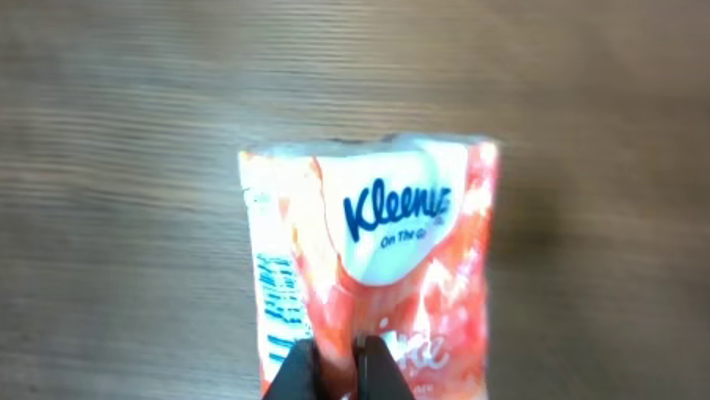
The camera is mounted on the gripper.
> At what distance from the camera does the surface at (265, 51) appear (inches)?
7.7
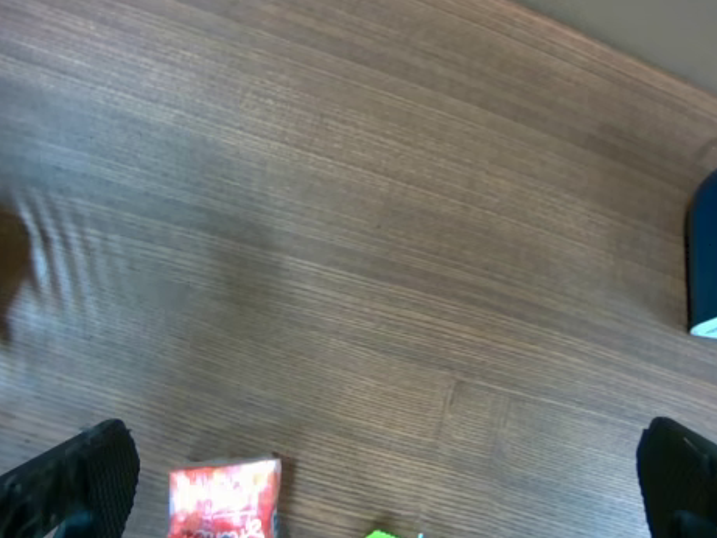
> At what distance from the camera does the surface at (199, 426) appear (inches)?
10.8
